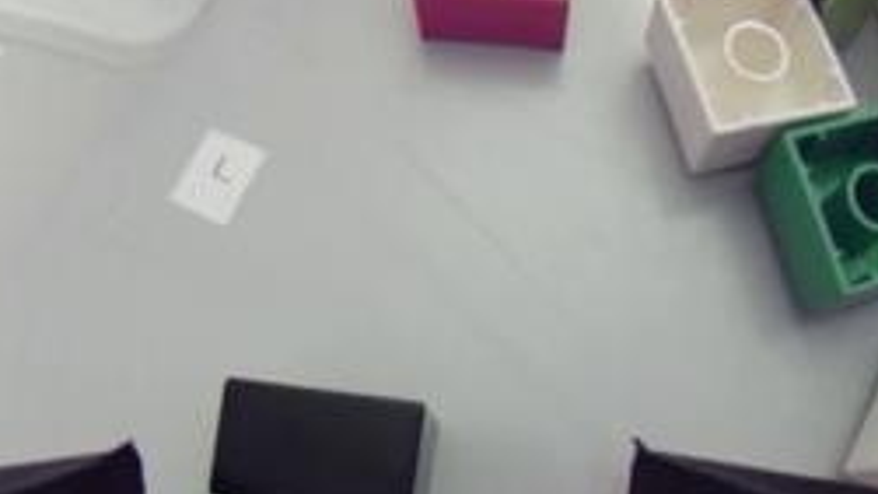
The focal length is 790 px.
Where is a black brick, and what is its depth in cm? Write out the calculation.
Pixel: (323, 460)
Opposite edges: (216, 453), (428, 480)
Span in pixels = √((428 - 216)² + (480 - 453)²) = 214 px
Actual span ≈ 3.3 cm
Depth = focal length · actual span / span in pixels = 790 · 3.3 / 214 = 12.2 cm
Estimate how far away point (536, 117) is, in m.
0.160
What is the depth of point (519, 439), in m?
0.143
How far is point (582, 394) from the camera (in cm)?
14.4
